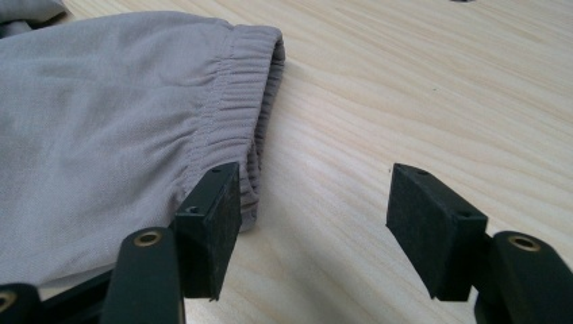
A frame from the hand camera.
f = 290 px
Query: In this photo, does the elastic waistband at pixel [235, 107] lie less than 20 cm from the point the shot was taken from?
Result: Yes.
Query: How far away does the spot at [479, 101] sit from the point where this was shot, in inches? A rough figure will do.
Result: 7
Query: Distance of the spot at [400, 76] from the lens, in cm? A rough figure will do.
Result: 20
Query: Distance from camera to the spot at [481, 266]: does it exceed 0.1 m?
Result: No.
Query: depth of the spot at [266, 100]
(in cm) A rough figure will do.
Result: 18
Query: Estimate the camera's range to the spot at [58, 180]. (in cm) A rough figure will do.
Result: 12
